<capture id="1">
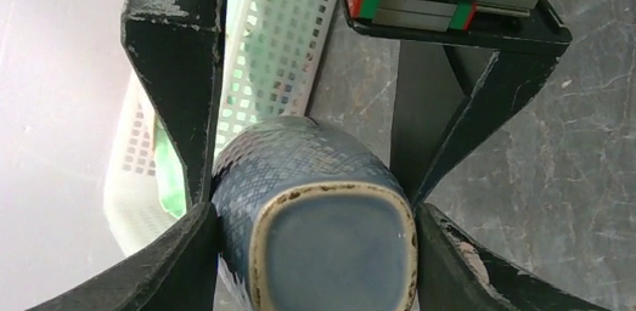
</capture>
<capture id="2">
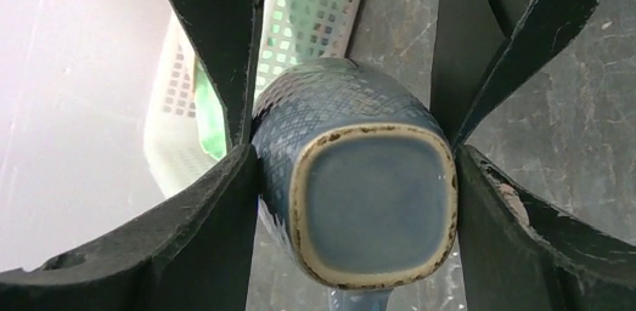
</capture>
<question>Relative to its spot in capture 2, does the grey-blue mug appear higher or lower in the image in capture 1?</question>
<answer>lower</answer>
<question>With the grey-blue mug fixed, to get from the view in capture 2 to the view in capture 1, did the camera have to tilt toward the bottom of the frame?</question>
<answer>no</answer>
